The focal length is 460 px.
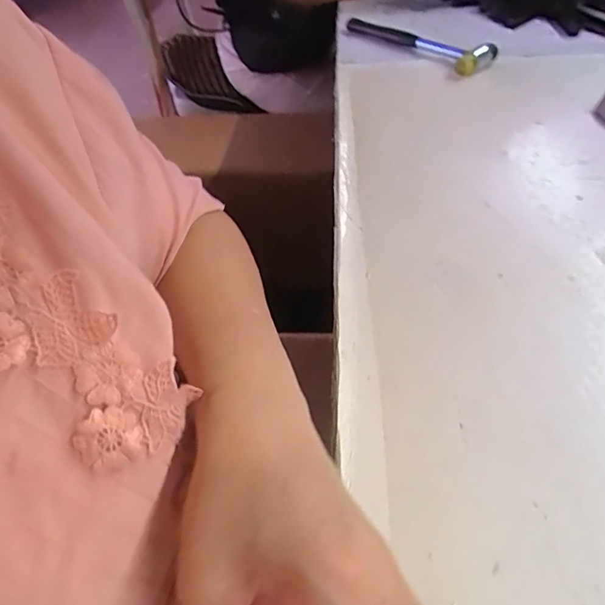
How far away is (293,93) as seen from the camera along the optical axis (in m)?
1.061

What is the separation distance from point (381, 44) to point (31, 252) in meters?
0.634

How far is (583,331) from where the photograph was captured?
0.302m

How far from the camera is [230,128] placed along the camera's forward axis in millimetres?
1115

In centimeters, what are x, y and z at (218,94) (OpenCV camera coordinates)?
(-20.6, -51.2, 113.8)

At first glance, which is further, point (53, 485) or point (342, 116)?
point (342, 116)

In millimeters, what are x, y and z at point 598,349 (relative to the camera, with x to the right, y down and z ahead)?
(186, 30, 292)

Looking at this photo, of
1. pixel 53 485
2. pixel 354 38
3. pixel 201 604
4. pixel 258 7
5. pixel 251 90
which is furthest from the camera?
pixel 251 90

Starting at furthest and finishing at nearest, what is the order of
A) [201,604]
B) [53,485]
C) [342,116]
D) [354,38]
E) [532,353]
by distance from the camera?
[354,38] > [342,116] > [532,353] > [53,485] > [201,604]

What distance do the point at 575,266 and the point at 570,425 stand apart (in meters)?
0.139

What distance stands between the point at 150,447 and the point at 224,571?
0.057 m

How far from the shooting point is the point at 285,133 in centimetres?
105.2

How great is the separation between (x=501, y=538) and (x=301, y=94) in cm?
101.9

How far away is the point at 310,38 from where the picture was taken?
96.9 cm

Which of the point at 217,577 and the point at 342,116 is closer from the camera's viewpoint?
the point at 217,577

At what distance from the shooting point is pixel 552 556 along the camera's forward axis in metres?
0.215

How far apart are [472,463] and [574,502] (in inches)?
1.96

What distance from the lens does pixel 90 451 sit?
175mm

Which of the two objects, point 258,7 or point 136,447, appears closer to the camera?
point 136,447

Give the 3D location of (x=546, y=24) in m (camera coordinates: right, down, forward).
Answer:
(0.365, -0.415, 0.692)

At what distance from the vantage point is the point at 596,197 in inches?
15.45

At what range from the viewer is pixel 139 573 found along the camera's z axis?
0.580ft

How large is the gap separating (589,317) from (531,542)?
0.530ft
